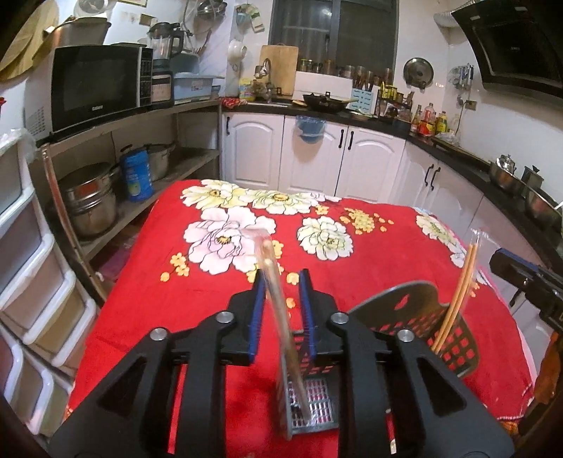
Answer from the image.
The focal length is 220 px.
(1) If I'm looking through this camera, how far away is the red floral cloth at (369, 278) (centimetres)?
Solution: 32.8 centimetres
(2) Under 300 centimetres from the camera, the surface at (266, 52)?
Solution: yes
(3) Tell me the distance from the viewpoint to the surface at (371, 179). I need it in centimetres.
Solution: 139.2 centimetres
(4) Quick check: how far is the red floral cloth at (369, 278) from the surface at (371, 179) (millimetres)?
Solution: 1234 millimetres
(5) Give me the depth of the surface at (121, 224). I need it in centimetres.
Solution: 63.8 centimetres
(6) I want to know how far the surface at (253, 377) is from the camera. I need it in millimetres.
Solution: 196 millimetres
